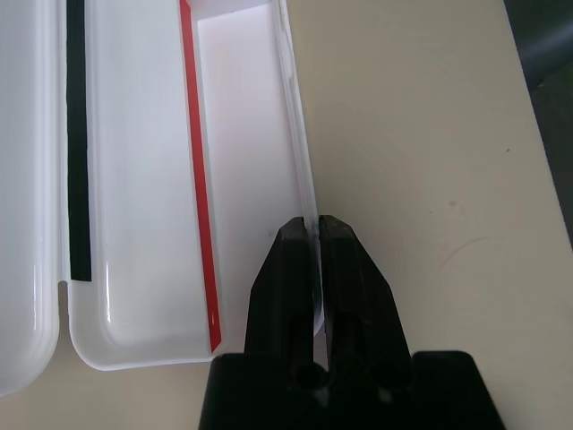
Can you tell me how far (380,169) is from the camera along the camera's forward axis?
0.415 feet

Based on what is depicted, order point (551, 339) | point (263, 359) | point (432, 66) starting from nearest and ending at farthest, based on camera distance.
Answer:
point (263, 359), point (551, 339), point (432, 66)

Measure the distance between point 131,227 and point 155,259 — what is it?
16mm

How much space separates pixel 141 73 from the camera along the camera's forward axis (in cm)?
14.3

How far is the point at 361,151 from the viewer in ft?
0.42

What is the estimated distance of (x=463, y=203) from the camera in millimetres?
119

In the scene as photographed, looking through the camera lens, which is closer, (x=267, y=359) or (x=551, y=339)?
(x=267, y=359)

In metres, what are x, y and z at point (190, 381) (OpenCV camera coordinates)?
(-0.034, 0.058, 0.124)

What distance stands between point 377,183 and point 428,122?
28mm

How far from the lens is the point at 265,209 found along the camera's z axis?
0.415 ft

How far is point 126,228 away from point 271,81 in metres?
0.08

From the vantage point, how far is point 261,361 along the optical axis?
64 mm

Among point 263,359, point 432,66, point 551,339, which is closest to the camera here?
point 263,359

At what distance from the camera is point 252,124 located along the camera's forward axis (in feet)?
0.44

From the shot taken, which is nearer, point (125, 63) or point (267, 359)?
point (267, 359)

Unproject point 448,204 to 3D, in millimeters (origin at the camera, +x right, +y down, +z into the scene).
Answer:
(55, -4, 120)

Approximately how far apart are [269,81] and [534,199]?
10.1 cm

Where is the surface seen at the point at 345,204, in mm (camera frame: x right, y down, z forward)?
(21, -4, 127)

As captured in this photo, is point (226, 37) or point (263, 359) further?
point (226, 37)

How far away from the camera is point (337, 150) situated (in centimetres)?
13.1

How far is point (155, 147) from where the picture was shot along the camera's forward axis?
137mm

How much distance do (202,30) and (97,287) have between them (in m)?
0.11

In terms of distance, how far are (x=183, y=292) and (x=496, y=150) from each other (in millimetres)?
119
